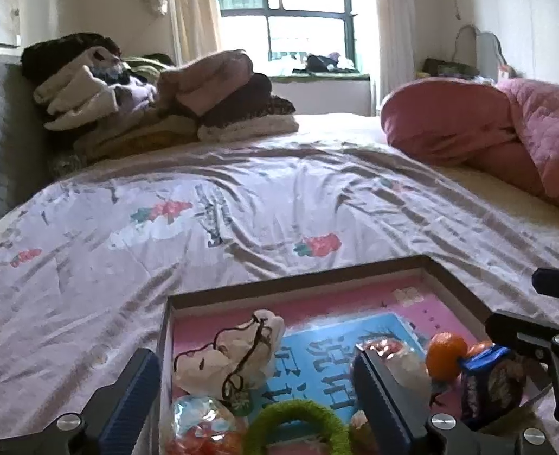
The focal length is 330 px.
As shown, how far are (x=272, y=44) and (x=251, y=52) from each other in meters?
0.247

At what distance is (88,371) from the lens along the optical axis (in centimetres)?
25.5

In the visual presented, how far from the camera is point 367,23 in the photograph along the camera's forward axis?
2.717m

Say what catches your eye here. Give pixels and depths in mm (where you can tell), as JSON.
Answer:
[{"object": "shallow box", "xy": [309, 277], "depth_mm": 354}, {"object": "green ring", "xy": [295, 440]}, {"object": "bed", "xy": [211, 231], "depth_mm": 503}]

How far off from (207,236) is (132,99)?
3.040 ft

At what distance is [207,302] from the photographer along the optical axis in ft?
1.098

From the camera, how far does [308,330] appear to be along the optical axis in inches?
12.09

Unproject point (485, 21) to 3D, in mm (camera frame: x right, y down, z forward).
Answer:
(1868, -1916, 2183)

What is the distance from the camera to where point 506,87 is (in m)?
0.803

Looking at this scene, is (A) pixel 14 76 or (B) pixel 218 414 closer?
(B) pixel 218 414

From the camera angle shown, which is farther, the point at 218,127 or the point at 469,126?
the point at 218,127

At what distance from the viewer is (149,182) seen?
724mm

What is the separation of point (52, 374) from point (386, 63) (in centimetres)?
310.6

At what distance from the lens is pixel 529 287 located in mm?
337

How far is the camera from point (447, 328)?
292 mm

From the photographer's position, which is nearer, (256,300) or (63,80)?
(256,300)

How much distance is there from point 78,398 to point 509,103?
3.615ft

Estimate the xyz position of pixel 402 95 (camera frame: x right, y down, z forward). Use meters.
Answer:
(0.349, -0.380, 0.856)
